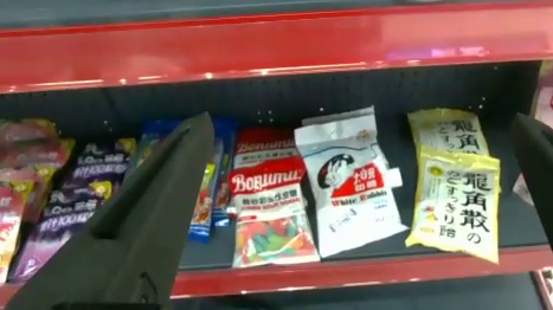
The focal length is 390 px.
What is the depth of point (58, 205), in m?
0.629
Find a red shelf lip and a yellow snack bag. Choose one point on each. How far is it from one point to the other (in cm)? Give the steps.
Red shelf lip: at (21, 60), depth ~ 24.4 cm
Yellow snack bag: at (458, 176), depth ~ 63.6 cm
Difference in the image plane ~ 42.2 cm
Depth difference = 63.6 - 24.4 = 39.2 cm
Total distance = sqrt(difference in the image plane**2 + depth difference**2) = sqrt(42.2**2 + 39.2**2) = 57.6 cm
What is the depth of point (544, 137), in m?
0.109
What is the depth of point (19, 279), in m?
0.560
